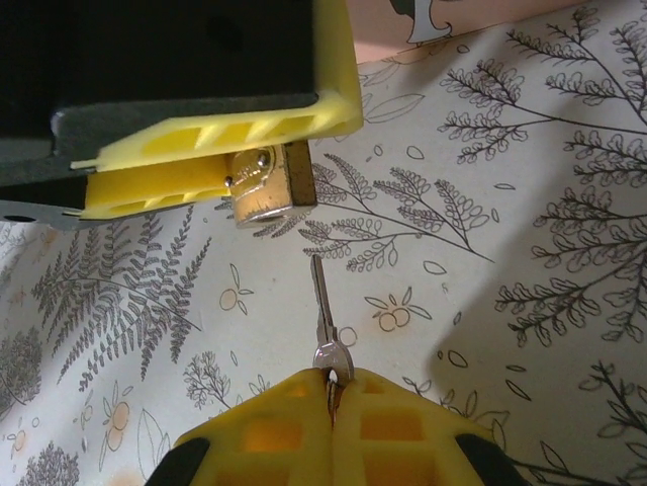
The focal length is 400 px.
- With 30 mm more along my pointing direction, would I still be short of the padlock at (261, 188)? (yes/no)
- No.
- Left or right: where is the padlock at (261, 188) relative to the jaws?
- Left.
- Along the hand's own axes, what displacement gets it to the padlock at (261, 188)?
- 16 mm left / 44 mm up / 20 mm forward.
